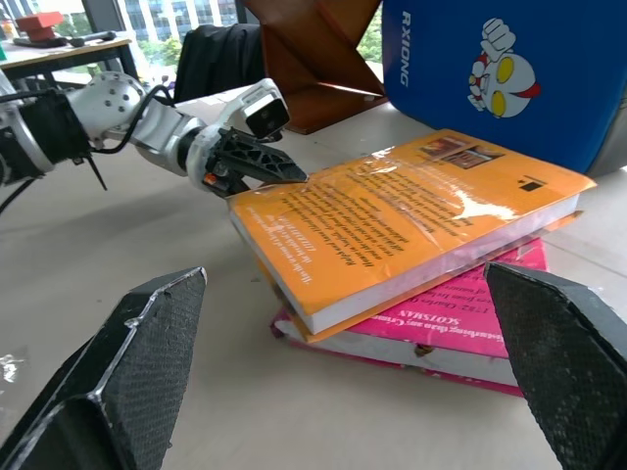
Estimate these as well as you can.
> Need the farther of the spot at (275, 165) and the spot at (388, 228) from the camera.
The spot at (275, 165) is further away.
> Depth ordering question: the spot at (300, 396) in front of the spot at (529, 285) relative to the camera? Write 1 for yes and 0 for no.
0
> I'm wondering how far the spot at (529, 285) is from the spot at (324, 75).
The distance is about 60.0 cm.
> Please compare the spot at (321, 187) and the spot at (467, 117) and say which is nearer to the camera.
It's the spot at (321, 187).
> How far off is the spot at (324, 75) from whoever took this picture?
Close to 61.9 cm.
